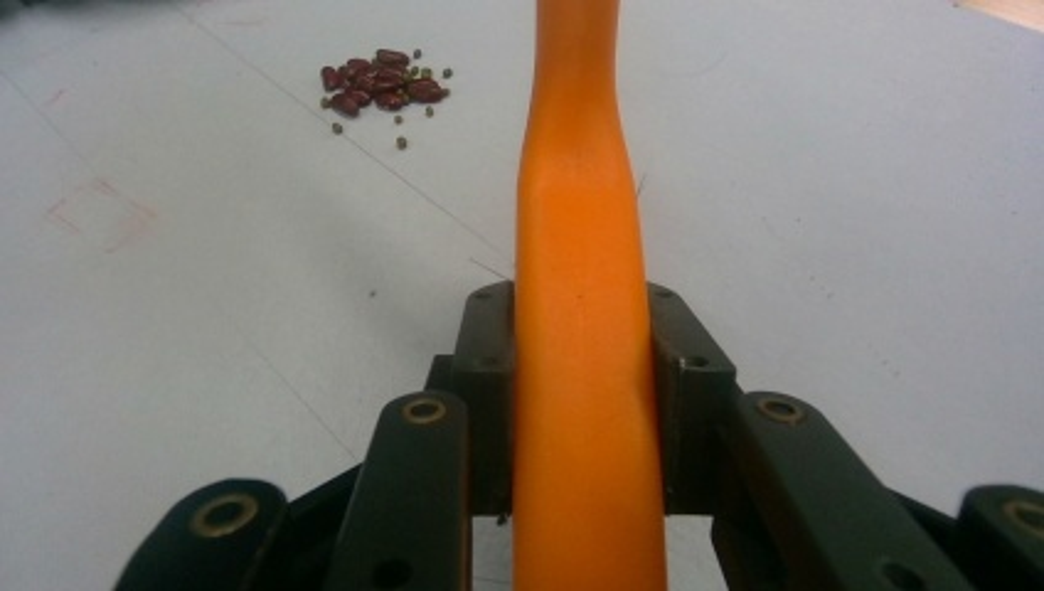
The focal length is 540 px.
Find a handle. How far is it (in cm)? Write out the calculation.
Position in the image: (574, 222)
Endpoints: (516, 298), (646, 294)
Size in the image = √((646 - 516)² + (298 - 294)²) = 130 px
Real size ≈ 2.2 cm
Distance from the camera = focal length × real size / size in the image = 540 × 2.2 / 130 = 9.1 cm
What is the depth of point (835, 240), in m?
0.221
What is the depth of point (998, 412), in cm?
18.3
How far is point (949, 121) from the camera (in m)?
0.255
